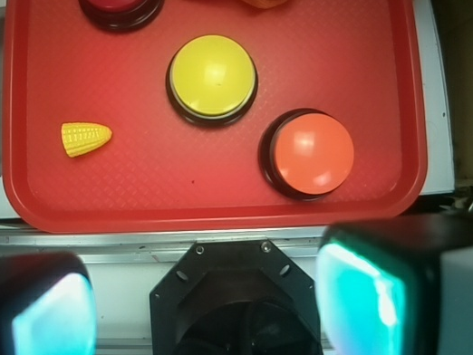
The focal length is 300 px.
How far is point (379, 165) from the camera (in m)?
0.293
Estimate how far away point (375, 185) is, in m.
0.292
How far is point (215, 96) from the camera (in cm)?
25.8
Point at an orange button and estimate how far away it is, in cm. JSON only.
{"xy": [312, 154], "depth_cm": 25.8}
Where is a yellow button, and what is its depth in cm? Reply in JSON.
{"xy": [211, 77], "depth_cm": 25.7}
